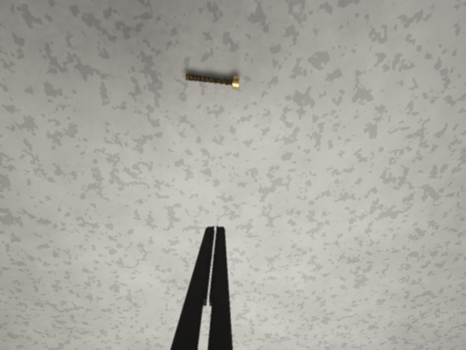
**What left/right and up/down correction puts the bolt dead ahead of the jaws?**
0.6 centimetres left, 5.3 centimetres up

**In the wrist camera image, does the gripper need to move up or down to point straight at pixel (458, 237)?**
down

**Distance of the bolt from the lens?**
17.9 centimetres

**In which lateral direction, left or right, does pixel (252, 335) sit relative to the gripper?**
right

